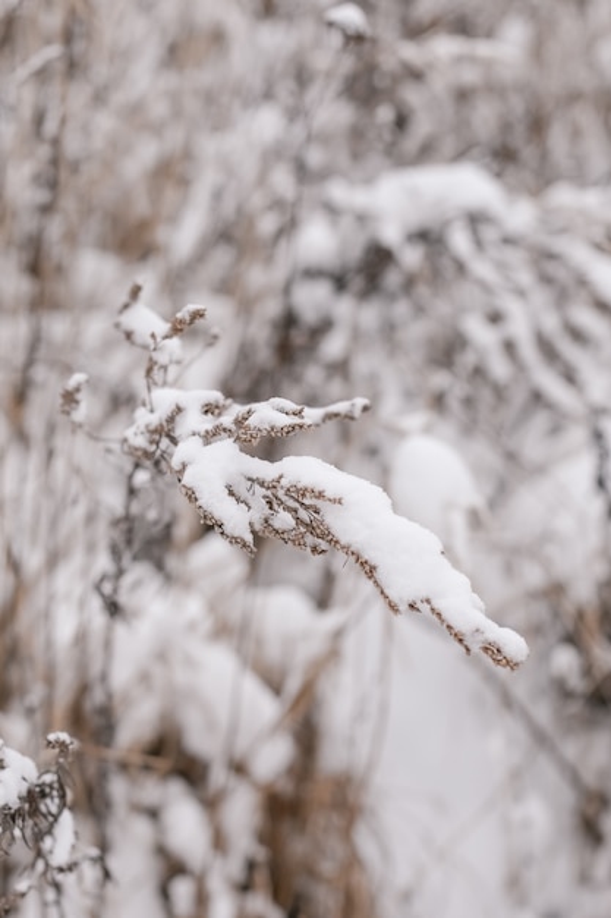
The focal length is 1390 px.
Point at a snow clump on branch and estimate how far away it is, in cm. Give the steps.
Pixel: (302, 499)
Opposite edges: (120, 326), (525, 651)
Size in the image = √((525 − 120)² + (651 − 326)²) = 519 px
Actual size ≈ 18.0 cm
Distance from the camera = focal length × actual size / size in the image = 1390 × 18.0 / 519 = 48.2 cm
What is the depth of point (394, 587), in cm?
46.0
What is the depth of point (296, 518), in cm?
48.3
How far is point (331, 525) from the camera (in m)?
0.476
